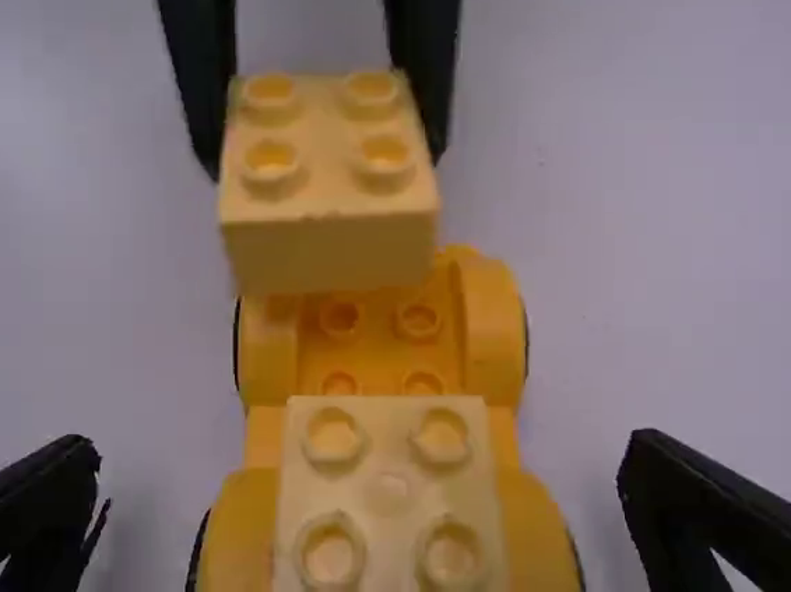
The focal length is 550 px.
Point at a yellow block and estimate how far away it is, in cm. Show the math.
Position in the image: (447, 334)
Edge pixels: (239, 326), (523, 327)
Size in pixels = √((523 − 239)² + (327 − 326)²) = 284 px
Actual size ≈ 5.6 cm
Depth = focal length × actual size ÷ size in pixels = 550 × 5.6 ÷ 284 = 10.8 cm
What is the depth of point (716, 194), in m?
0.171
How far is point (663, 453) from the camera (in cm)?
8.2
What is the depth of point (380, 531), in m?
0.075
